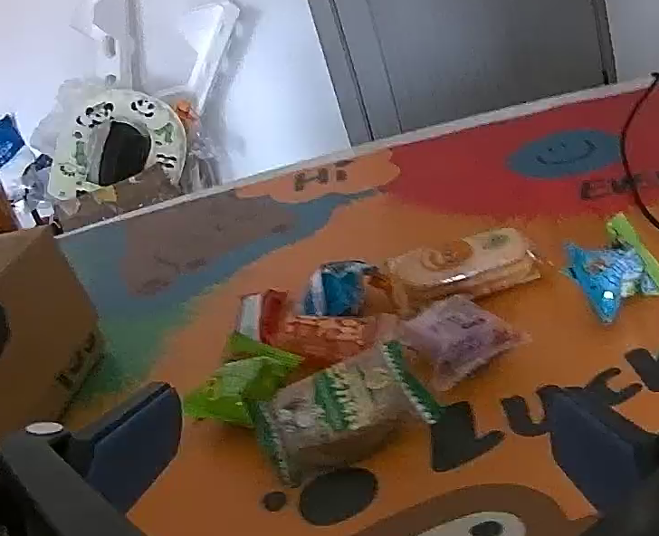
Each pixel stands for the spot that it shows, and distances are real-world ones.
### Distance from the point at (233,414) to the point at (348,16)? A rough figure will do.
It comes to 6 feet.

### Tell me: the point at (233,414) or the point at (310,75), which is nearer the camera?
The point at (233,414) is closer to the camera.

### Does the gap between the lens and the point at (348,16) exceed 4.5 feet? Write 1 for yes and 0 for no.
1

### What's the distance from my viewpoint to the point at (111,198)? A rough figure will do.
6 feet, roughly.

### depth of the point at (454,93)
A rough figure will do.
It's about 7 feet away.

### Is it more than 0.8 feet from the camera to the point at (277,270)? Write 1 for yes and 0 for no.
1

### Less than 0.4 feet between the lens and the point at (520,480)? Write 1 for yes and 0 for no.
0

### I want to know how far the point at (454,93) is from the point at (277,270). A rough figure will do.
The distance is about 6 feet.

